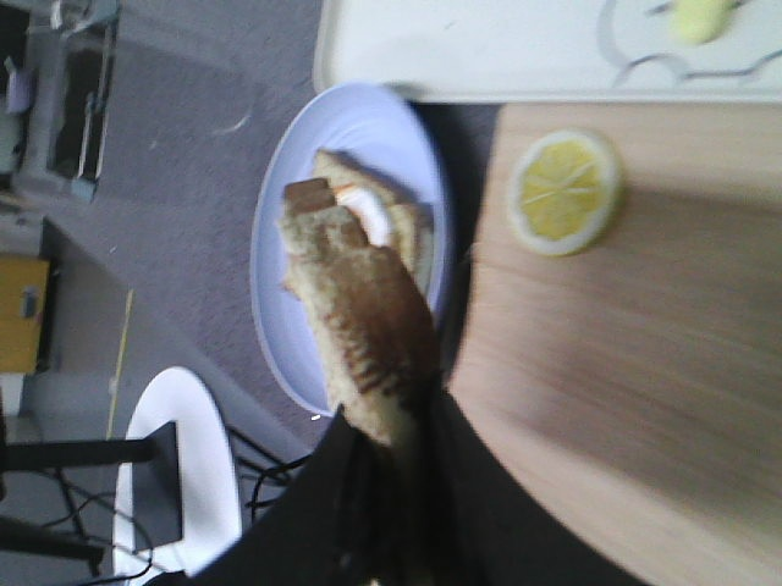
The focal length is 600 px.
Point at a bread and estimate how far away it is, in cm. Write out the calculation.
Location: (368, 311)
Opposite edges: (313, 328), (418, 289)
Span in the image = √((418 - 313)² + (328 - 289)²) = 112 px
True span ≈ 2.0 cm
Depth = focal length · true span / span in the image = 600 · 2.0 / 112 = 10.7 cm
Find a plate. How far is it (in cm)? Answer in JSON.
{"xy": [362, 121], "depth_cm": 41.5}
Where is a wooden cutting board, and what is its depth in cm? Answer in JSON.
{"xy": [617, 377], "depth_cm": 24.9}
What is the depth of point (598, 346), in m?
0.257
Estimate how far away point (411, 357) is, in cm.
10.2
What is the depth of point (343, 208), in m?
0.124
